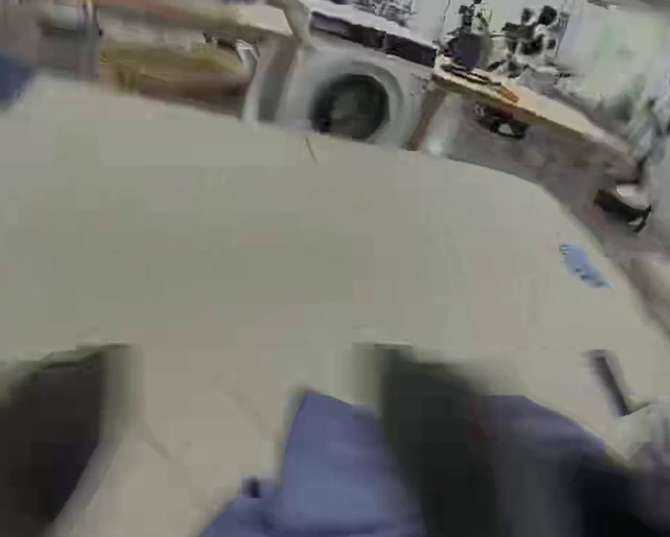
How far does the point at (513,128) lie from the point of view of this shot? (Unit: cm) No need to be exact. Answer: 439 cm
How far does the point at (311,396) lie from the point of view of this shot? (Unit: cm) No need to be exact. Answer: 50 cm
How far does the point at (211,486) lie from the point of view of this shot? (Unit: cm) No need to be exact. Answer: 37 cm
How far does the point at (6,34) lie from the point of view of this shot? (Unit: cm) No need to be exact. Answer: 219 cm
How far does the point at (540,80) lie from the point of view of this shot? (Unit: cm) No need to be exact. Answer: 406 cm
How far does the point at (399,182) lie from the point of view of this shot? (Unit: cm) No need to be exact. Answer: 104 cm
